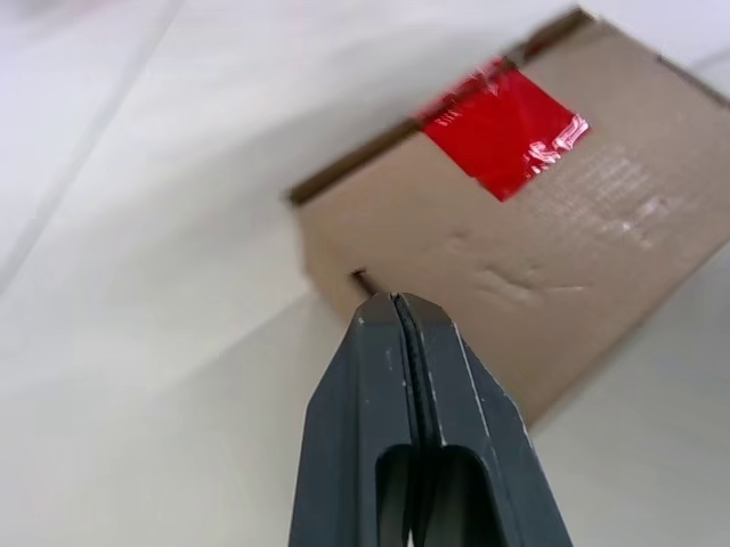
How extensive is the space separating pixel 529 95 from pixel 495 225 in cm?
5.2

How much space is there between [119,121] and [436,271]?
222 mm

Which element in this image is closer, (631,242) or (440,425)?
(440,425)

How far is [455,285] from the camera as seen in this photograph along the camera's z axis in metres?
0.120

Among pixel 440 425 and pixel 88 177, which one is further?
pixel 88 177

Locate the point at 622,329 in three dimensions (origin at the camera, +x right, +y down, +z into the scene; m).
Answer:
(0.064, 0.014, 0.110)

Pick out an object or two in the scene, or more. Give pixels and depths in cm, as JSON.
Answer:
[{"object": "tape", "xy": [502, 124], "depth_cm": 14.2}, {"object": "box", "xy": [537, 250], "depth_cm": 12.2}]

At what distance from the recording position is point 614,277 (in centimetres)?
11.7

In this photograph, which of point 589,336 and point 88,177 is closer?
point 589,336

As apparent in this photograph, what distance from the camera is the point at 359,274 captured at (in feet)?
0.407

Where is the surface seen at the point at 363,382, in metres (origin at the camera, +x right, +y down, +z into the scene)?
(0.000, 0.015, 0.064)

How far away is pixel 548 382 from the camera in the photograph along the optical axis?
106 mm

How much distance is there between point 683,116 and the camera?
13.9 cm

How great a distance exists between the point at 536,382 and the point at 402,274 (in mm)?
43

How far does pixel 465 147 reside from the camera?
14.0 cm

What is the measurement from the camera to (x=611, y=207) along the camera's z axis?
12.6 cm

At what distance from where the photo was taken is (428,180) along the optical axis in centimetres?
13.6
